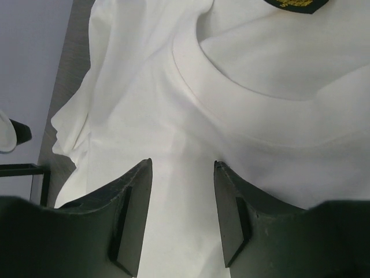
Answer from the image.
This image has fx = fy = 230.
Straight-line distance, gripper fingertips to the shirt seen at column 174, row 87? A rough figure will do.
Answer: Approximately 6 cm.
